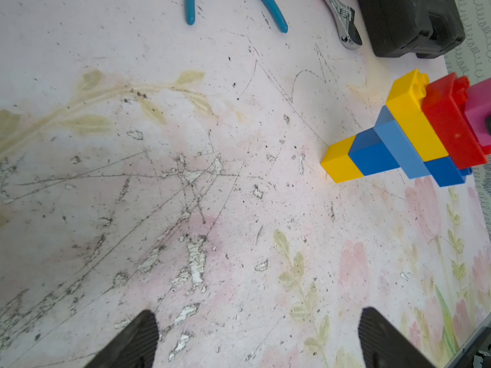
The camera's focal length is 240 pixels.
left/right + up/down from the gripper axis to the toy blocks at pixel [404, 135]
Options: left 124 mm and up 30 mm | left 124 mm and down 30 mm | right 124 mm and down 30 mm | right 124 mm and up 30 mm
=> right 124 mm and up 30 mm
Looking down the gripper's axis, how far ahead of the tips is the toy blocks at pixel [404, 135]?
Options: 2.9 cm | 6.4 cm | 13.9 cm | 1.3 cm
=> 13.9 cm
